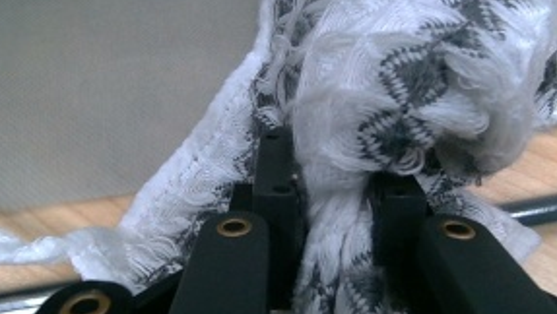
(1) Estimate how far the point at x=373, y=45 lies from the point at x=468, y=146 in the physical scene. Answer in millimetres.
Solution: 28 mm
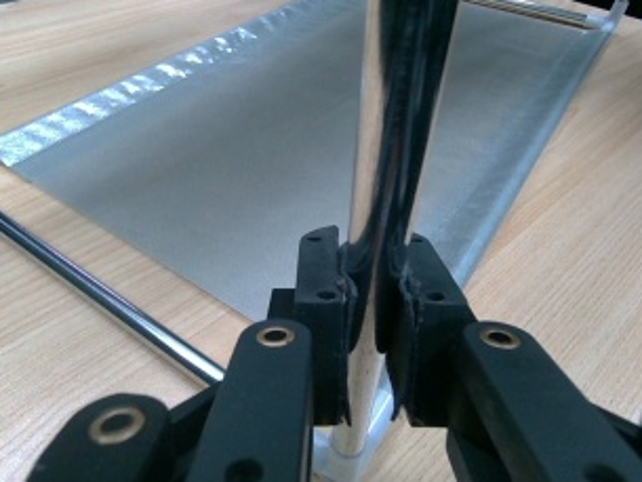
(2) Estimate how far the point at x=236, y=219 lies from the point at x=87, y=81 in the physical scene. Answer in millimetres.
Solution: 197 mm
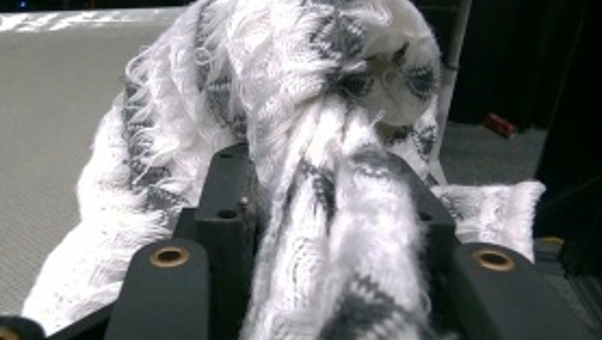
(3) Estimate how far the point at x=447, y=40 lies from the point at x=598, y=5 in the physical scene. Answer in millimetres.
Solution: 606 mm
